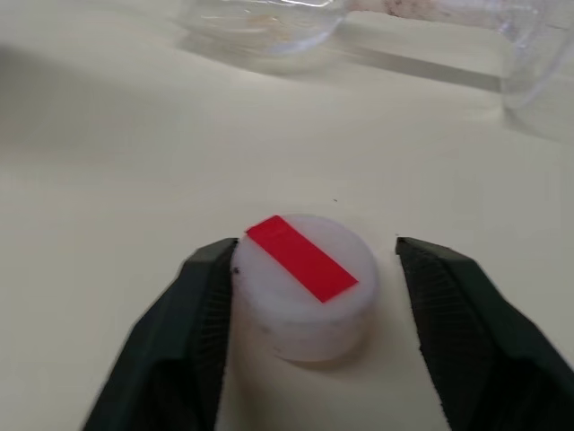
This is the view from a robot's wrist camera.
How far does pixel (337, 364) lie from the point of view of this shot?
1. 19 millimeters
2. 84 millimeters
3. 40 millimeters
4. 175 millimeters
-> 2. 84 millimeters
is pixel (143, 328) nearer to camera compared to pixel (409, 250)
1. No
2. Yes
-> 2. Yes
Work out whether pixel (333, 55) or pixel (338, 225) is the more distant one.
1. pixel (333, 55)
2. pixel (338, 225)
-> 1. pixel (333, 55)
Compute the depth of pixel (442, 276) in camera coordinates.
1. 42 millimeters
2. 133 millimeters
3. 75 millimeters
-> 3. 75 millimeters
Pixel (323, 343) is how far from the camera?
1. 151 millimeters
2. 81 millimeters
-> 2. 81 millimeters
